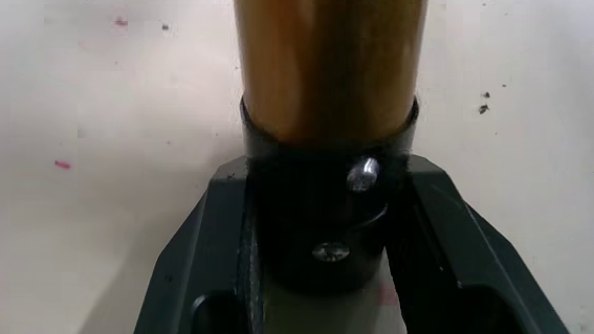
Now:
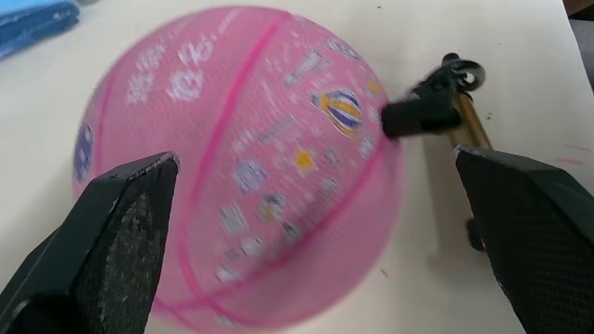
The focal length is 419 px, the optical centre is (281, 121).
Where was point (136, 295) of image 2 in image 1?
on the gripper
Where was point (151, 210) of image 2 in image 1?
on the gripper
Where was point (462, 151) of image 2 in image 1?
on the gripper
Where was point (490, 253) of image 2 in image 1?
on the gripper
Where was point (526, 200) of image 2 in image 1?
on the gripper
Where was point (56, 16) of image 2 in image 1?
out of view
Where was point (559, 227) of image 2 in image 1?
on the gripper
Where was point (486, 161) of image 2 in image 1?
on the gripper
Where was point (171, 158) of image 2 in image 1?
on the gripper
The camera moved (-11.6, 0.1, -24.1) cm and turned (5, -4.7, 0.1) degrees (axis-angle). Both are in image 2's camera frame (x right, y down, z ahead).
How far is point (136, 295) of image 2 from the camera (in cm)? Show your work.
Same point in image 1: it moves with the camera, so can't triangulate
Depth by eye ≈ 7.3 cm
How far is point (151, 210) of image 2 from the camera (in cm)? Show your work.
Same point in image 1: it moves with the camera, so can't triangulate
Depth by eye ≈ 8.3 cm
